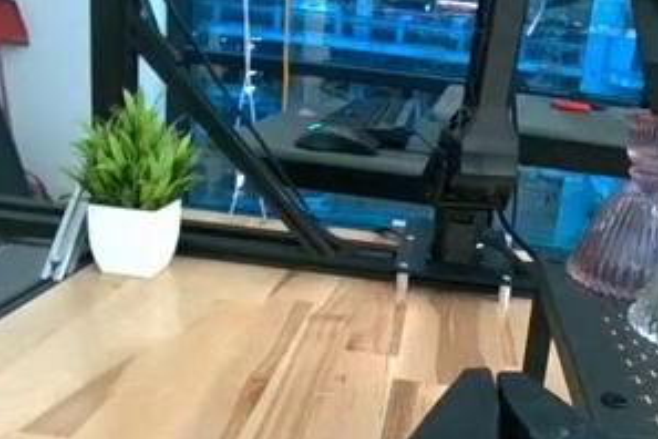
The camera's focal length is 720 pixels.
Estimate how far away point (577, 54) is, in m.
2.749
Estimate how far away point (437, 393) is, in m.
0.534
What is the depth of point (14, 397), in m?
0.457
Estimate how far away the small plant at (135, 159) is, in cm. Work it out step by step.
True span ≈ 10.1 cm
Endpoints: (97, 202), (170, 122)
Span in the image = √((170 - 97)² + (202 - 122)²) = 108 px
Depth = focal length × true span / span in the image = 720 × 10.1 / 108 = 67.3 cm
